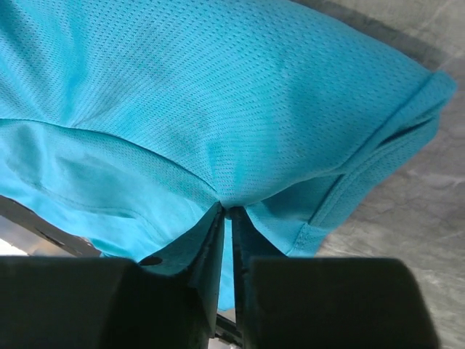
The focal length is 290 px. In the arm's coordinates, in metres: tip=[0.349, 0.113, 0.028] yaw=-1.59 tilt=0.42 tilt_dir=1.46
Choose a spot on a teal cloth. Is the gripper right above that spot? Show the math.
Teal cloth: pixel (147, 112)
Spot straight below the gripper: (227, 208)
Error right in the picture ≈ -0.039 m
Error up in the picture ≈ 0.047 m
Picture right, in the arm's axes = (cos(yaw), sin(yaw)) = (cos(-1.59), sin(-1.59)) = (-0.019, -1.000)
Picture up, in the arm's axes = (-sin(yaw), cos(yaw)) = (1.000, -0.019)
Move = error right × picture right + error up × picture up = -0.039 × (-0.019, -1.000) + 0.047 × (1.000, -0.019) = (0.048, 0.038) m
Goal = tip + move = (0.349, 0.113) + (0.048, 0.038) = (0.397, 0.151) m
Length of the move = √(0.048² + 0.038²) = 0.061 m
Lined up (within 0.02 m)? 0.061 ≥ 0.02, so no
